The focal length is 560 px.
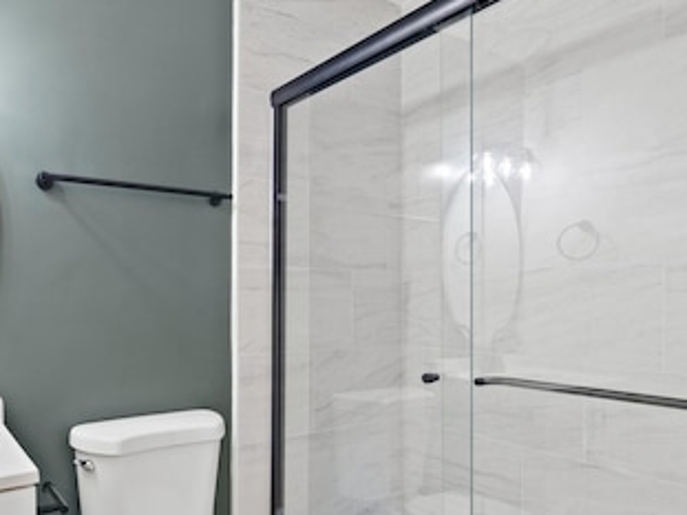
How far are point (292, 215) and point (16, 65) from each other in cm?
98

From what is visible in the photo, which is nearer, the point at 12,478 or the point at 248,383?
the point at 12,478

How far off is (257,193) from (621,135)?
108cm

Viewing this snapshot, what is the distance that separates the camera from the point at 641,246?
1.78 meters

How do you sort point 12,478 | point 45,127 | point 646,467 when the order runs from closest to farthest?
point 12,478 < point 45,127 < point 646,467

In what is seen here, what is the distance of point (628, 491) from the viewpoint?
1.75 meters

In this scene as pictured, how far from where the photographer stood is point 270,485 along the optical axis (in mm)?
1934

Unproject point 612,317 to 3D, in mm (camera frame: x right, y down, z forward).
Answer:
(744, 182, 1816)

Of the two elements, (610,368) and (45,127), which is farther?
(610,368)

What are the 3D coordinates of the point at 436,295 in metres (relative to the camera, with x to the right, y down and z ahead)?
(0.28, 0.13, 1.99)

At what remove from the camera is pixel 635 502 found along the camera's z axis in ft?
5.70

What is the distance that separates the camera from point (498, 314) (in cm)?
198

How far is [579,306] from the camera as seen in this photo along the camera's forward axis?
187 centimetres

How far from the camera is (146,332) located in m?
1.65

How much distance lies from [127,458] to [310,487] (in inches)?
30.5

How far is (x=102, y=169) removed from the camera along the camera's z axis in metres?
1.57

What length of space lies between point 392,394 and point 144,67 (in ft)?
4.44

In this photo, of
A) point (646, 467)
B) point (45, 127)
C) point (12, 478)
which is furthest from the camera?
point (646, 467)

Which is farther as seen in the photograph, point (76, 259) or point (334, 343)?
point (334, 343)

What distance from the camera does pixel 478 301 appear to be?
77.9 inches

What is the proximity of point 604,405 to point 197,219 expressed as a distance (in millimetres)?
1341

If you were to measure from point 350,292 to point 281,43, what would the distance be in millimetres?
920

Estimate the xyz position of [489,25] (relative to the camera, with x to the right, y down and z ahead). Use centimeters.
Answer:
(40, -68, 186)
